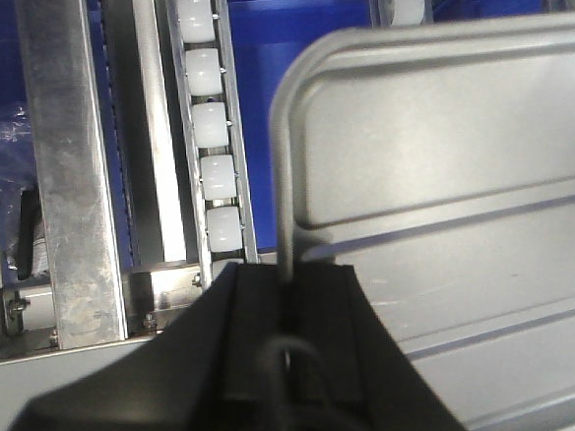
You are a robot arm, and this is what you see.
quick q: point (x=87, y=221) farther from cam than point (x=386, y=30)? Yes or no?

Yes.

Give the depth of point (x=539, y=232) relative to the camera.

Close to 15.9 cm.

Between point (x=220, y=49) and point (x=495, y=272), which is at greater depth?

Point (x=220, y=49) sits farther back.

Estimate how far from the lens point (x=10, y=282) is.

Maybe 30.1 cm.

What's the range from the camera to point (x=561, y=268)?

Its depth is about 16.6 cm.

